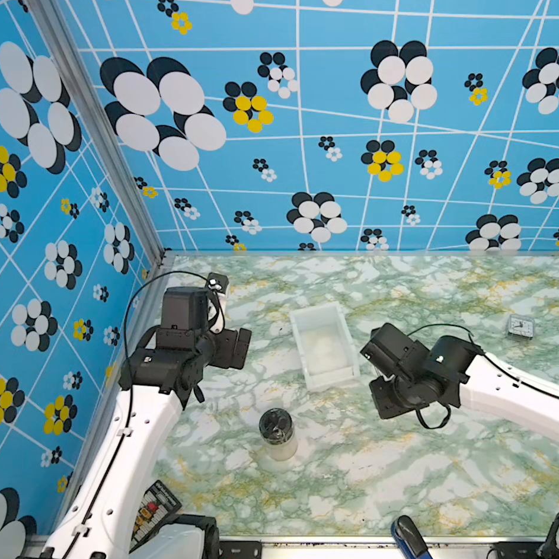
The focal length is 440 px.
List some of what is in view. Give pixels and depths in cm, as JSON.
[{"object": "small grey square box", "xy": [523, 326], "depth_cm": 104.1}, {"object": "white jar black lid", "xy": [276, 427], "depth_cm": 79.7}]
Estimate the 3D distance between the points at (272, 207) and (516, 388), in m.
0.83
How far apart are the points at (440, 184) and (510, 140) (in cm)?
18.5
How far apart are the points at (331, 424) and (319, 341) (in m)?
0.20
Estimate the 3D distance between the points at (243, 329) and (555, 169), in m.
0.84
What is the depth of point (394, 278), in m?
1.17
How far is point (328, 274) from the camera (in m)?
1.18
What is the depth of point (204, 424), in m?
0.92
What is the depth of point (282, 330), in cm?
106.6
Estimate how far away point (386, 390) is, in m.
0.72
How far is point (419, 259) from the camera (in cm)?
121.5
